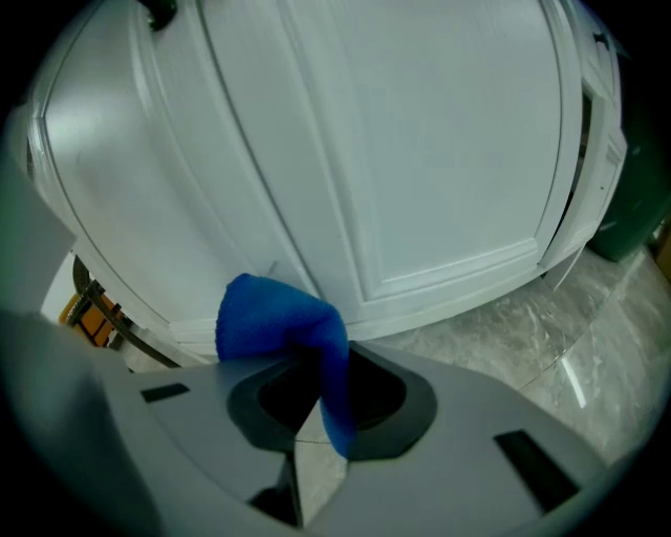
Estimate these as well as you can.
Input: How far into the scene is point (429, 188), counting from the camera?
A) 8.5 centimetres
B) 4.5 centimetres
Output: A) 8.5 centimetres
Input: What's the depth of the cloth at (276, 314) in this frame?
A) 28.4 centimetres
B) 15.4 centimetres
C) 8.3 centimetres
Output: C) 8.3 centimetres
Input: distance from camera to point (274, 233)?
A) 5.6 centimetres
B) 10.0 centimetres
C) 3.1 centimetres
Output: B) 10.0 centimetres
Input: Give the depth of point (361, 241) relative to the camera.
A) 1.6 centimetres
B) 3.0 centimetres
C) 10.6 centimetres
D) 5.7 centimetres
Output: C) 10.6 centimetres
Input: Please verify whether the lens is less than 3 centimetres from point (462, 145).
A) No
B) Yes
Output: A) No
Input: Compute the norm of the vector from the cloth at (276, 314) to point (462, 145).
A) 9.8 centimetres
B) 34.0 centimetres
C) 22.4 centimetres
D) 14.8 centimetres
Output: D) 14.8 centimetres
